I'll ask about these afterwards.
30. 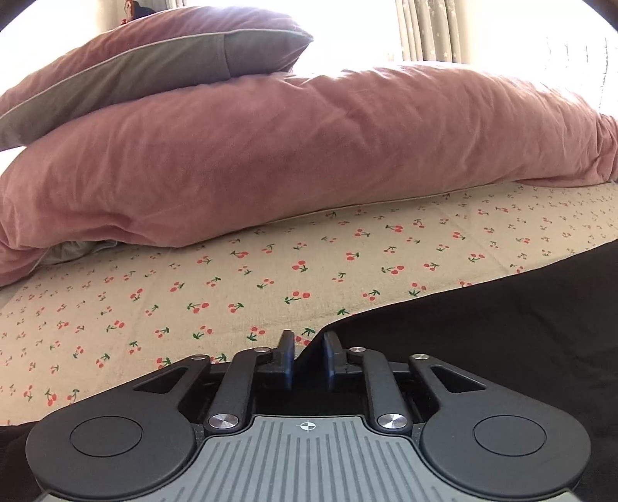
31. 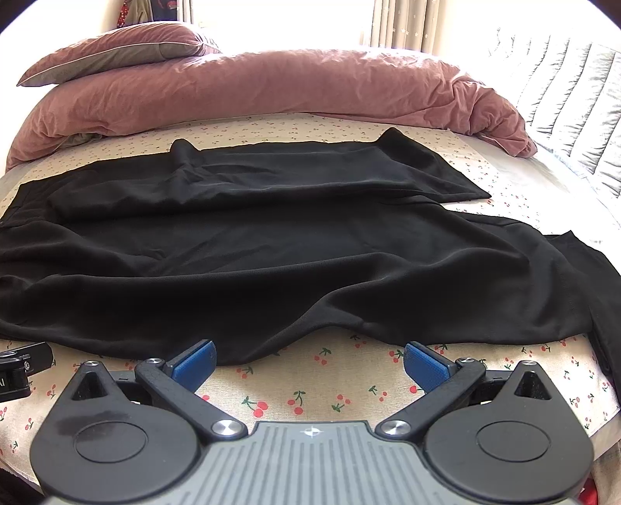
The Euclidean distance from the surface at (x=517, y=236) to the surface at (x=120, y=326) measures 460 mm.
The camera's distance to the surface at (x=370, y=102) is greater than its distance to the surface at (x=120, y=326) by 416 mm.
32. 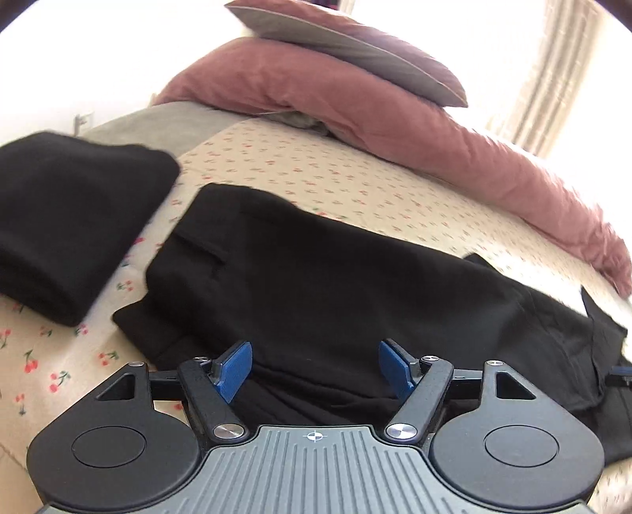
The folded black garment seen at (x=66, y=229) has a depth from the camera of 163 mm.
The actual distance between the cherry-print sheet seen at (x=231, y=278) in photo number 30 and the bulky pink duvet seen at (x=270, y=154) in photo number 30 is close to 113 mm.
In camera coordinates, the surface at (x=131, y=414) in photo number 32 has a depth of 59 mm.
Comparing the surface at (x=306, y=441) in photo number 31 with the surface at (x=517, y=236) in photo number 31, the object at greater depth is the surface at (x=517, y=236) in photo number 31.
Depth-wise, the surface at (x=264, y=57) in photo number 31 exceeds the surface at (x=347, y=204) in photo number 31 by 187 mm.
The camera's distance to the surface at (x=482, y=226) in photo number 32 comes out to 526 mm.
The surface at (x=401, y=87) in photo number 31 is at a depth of 608 mm.
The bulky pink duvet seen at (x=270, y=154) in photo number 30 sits 241 mm from the camera.
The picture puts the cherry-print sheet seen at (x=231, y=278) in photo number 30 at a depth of 234 mm.
